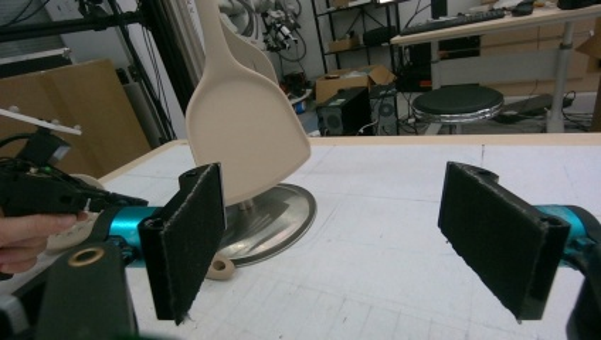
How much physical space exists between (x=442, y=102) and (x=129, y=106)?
1895mm

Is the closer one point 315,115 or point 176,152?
point 176,152

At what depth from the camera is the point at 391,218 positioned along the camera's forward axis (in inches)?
11.43

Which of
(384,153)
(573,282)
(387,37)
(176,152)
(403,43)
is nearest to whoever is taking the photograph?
(573,282)

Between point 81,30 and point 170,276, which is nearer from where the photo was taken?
point 170,276

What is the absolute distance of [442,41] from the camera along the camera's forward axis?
234.3 cm

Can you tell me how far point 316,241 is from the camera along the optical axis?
11.26 inches

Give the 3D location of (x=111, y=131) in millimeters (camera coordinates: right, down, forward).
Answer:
(-1196, -241, 1929)

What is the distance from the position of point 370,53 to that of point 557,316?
10.919 ft

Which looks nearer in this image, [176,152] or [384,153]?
[384,153]

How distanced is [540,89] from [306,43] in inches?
90.22

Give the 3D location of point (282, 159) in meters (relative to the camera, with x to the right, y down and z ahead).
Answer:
(-0.018, -0.010, 0.299)

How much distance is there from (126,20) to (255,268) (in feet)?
4.650

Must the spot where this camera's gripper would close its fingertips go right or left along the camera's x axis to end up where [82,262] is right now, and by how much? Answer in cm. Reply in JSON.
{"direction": "left", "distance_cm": 5.1}

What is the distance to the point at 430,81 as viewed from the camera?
2.816 m

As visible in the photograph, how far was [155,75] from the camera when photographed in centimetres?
140.7

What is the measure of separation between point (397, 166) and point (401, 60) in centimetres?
299.7

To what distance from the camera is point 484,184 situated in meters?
0.081

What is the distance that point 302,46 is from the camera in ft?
11.378

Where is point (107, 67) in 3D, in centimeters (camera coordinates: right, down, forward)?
(-120.5, -63.4, 189.9)

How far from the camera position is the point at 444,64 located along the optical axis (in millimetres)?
1763

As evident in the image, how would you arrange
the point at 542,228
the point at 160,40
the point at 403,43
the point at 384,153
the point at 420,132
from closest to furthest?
the point at 542,228 → the point at 384,153 → the point at 160,40 → the point at 403,43 → the point at 420,132

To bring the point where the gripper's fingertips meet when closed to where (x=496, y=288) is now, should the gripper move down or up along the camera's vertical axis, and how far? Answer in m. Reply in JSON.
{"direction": "down", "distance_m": 0.024}

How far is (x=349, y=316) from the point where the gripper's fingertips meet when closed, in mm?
138

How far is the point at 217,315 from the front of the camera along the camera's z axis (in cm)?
23.5

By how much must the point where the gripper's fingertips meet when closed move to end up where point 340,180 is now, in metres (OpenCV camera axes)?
(0.040, 0.007, 0.265)

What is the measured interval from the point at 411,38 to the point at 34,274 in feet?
5.131
